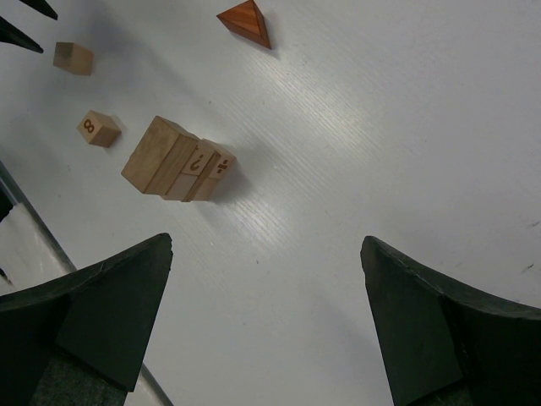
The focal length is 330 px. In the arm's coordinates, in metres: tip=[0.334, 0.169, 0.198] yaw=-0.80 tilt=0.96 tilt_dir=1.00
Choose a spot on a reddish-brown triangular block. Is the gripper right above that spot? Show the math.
Reddish-brown triangular block: at (243, 20)
Where the gripper would land: (334, 227)
Offset right in the picture ~ -0.083 m
Offset up in the picture ~ 0.206 m
Picture right, in the arm's axes = (cos(yaw), sin(yaw)) = (cos(-0.80), sin(-0.80)) = (0.697, -0.717)
Picture up, in the arm's axes = (-sin(yaw), cos(yaw)) = (0.717, 0.697)
Move = offset right * picture right + offset up * picture up = -0.083 * (0.697, -0.717) + 0.206 * (0.717, 0.697) = (0.090, 0.203) m
New position = tip + move = (0.334, 0.169) + (0.090, 0.203) = (0.424, 0.372) m
Length of the move = sqrt(0.090**2 + 0.203**2) = 0.222 m
Lined up (within 0.02 m)? 0.222 >= 0.02, so no
